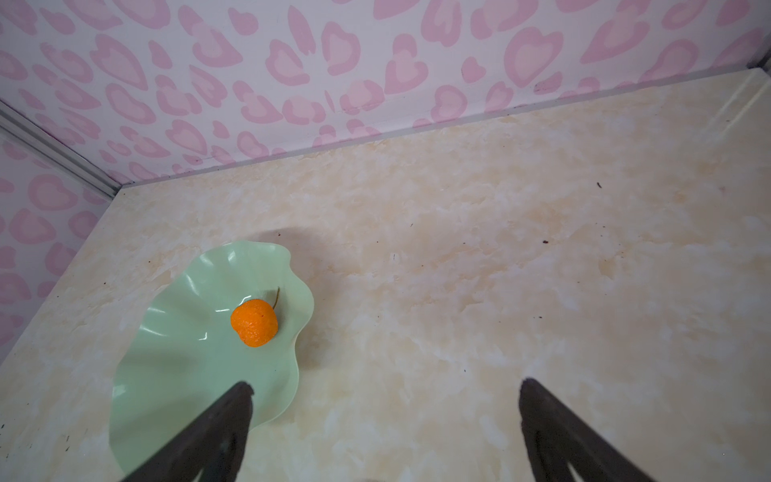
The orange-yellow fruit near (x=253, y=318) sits 24 centimeters from the gripper's fingertips.
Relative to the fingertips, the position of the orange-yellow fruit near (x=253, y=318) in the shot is higher.
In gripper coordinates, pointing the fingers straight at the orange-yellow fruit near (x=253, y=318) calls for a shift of 14 centimeters to the left and 11 centimeters down.
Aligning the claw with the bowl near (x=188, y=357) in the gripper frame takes 23 centimeters to the left and 18 centimeters down.
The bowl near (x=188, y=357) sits 34 centimeters from the gripper's fingertips.
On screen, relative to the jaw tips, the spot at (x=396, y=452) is lower.
